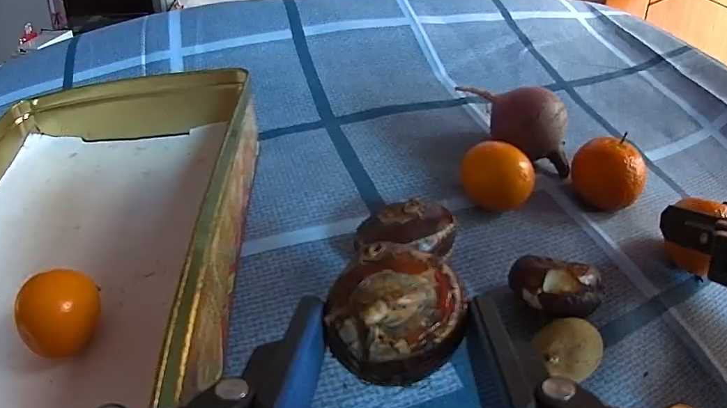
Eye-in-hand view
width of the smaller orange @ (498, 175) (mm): 39
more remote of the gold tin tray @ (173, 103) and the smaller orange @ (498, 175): gold tin tray
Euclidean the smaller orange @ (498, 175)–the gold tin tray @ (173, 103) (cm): 20.9
